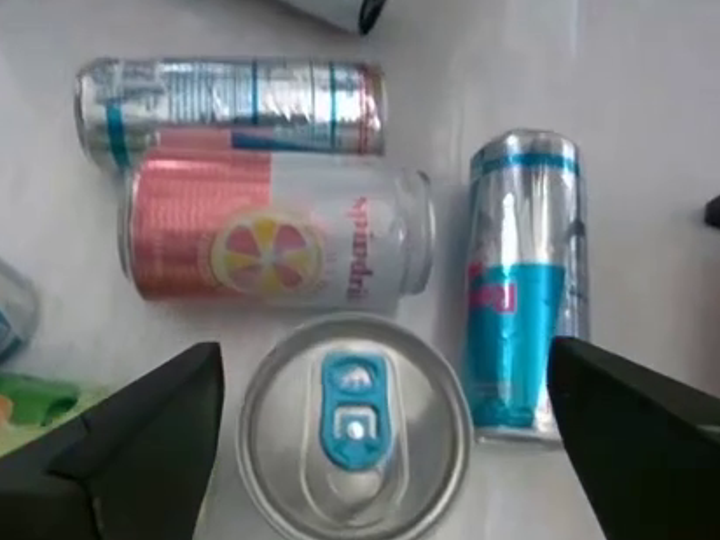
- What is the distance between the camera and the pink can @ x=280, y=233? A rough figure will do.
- About 212 mm.
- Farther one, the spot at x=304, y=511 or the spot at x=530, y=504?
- The spot at x=530, y=504.
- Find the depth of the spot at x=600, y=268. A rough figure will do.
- About 300 mm.
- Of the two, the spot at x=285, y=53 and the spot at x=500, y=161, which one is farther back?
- The spot at x=285, y=53.
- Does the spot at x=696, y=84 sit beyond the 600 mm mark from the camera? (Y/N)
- N.
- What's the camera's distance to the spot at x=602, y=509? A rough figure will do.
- About 92 mm.
